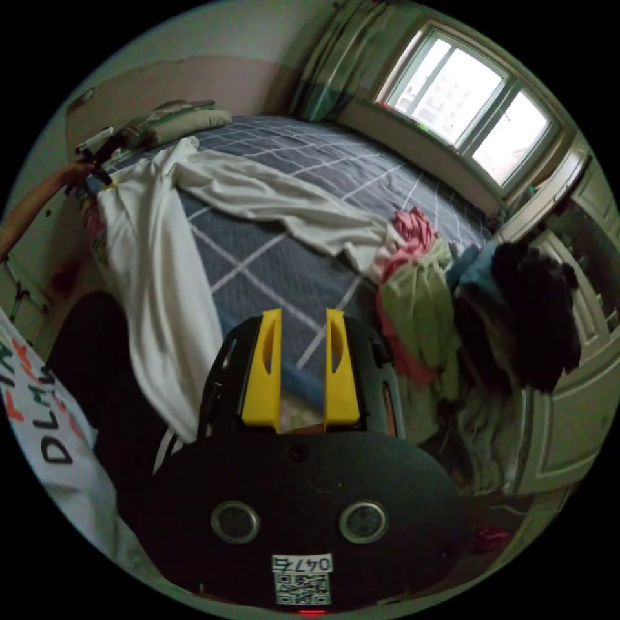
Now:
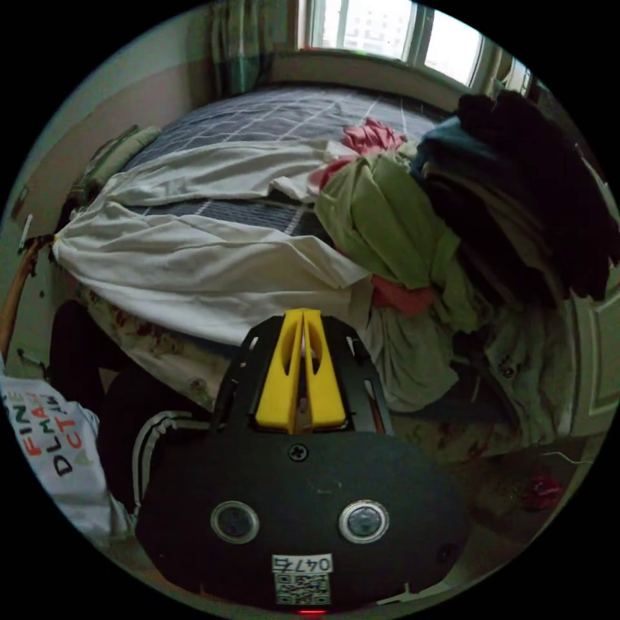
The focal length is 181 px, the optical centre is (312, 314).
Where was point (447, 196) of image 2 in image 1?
[464, 314]
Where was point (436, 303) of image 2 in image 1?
[435, 378]
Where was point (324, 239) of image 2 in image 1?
[373, 315]
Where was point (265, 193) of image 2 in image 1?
[334, 253]
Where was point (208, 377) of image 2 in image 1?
hidden
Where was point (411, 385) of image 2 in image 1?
[409, 430]
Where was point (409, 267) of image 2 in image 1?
[429, 354]
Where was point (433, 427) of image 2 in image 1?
hidden
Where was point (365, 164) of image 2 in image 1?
[422, 271]
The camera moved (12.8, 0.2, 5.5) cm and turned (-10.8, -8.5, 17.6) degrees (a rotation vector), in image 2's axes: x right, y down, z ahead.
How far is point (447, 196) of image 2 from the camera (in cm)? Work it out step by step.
Same point in image 1: (464, 314)
Lens distortion: too large to triangulate
Depth by eye ≈ 13.9 cm
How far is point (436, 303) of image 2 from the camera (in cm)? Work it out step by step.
Same point in image 1: (435, 378)
Lens distortion: too large to triangulate
Depth by eye ≈ 18.4 cm
